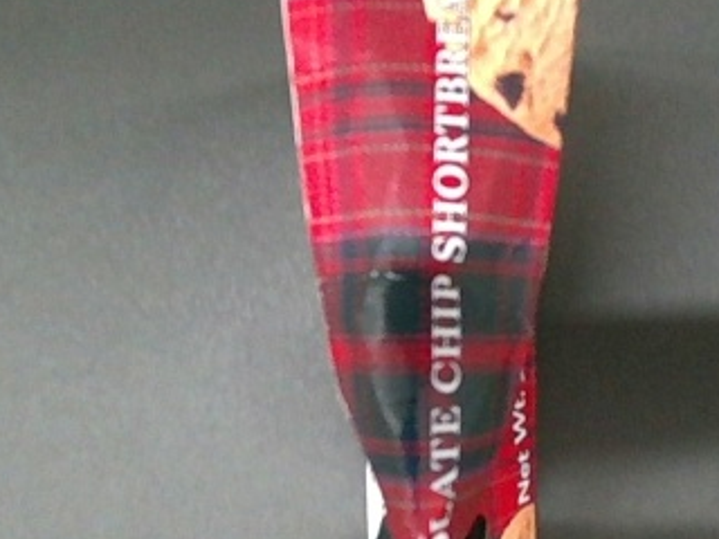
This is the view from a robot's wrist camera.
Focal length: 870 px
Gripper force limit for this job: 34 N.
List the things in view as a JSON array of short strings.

["red tartan shortbread package", "grey background surface"]

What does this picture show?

A red tartan package of chocolate chip shortbread is seen close up against a plain grey background.

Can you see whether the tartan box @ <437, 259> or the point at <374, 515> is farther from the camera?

point at <374, 515>

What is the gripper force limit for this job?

The gripper force limit is 34 N.

